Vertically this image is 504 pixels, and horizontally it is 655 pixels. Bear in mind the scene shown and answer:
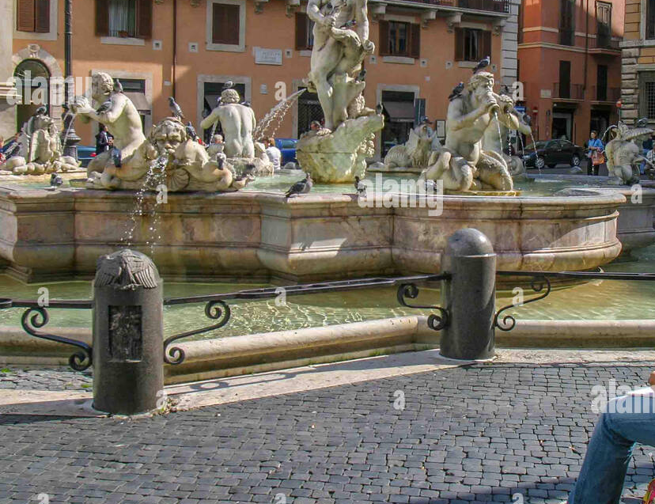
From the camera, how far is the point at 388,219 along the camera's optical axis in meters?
9.23

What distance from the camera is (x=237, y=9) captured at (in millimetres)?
34615

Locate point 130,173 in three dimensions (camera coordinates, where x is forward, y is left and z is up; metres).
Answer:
(9.31, 1.75, 0.70)

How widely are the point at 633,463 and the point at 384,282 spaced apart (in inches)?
83.3

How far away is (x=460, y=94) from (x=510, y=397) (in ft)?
16.8

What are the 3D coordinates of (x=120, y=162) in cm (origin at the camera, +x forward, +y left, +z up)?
(931, 184, 80)

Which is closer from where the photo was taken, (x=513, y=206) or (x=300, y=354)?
(x=300, y=354)

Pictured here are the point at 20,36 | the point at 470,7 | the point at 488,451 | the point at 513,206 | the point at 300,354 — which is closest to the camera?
the point at 488,451

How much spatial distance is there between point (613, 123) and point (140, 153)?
42840 mm

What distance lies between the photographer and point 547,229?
900 cm

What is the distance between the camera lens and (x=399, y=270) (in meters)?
9.29

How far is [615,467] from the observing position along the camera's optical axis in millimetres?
3877

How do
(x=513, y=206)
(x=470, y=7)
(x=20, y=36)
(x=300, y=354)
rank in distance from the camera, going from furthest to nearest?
(x=470, y=7)
(x=20, y=36)
(x=513, y=206)
(x=300, y=354)

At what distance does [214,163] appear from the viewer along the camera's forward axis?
927cm

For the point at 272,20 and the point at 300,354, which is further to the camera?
the point at 272,20

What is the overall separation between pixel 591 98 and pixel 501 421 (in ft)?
152

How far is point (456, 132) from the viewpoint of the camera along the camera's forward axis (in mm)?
10264

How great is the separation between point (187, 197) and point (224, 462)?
4.71 m

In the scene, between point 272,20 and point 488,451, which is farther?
point 272,20

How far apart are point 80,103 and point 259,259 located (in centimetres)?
216

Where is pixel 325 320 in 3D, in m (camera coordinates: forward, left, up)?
(7.94, 0.01, -0.52)

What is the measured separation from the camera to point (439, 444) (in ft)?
16.7

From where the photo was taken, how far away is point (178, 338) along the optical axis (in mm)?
5885
